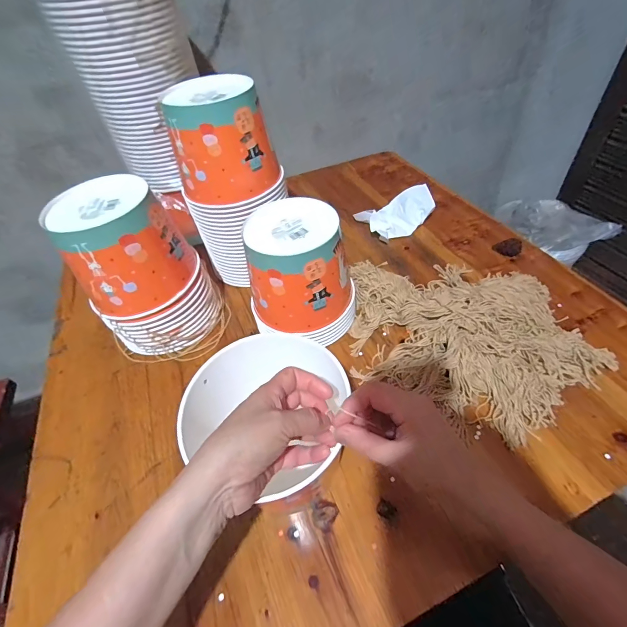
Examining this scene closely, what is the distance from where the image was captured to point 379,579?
0.348 m

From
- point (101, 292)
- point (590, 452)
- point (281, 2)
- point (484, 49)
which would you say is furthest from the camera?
point (484, 49)

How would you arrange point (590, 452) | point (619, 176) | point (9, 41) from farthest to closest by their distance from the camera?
point (619, 176), point (9, 41), point (590, 452)

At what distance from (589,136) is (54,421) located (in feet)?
5.954

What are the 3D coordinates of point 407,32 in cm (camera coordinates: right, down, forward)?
(22.3, -66.8, 78.2)

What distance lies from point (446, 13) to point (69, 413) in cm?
112.8

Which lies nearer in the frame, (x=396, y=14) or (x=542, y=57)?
(x=396, y=14)

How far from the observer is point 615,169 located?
123.9 centimetres

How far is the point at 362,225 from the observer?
0.724m

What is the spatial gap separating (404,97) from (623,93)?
84.2 cm

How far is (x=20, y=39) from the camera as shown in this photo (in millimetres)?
564

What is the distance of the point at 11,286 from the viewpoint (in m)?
0.832

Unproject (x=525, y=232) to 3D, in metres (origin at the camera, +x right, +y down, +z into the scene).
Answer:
(0.704, -0.271, 1.108)

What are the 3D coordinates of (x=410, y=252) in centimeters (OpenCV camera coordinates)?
(18.8, -11.9, 65.3)

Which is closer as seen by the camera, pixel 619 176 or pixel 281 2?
pixel 281 2

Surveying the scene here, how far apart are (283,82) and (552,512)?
0.899m

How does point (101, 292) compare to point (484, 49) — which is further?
point (484, 49)

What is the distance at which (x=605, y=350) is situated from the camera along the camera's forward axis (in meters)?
0.464

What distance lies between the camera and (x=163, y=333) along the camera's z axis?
518 mm

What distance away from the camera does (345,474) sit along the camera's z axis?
41.2 centimetres

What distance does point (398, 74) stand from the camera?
83.5cm

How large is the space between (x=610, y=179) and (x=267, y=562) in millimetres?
1705

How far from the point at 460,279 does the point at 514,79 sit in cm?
82.1
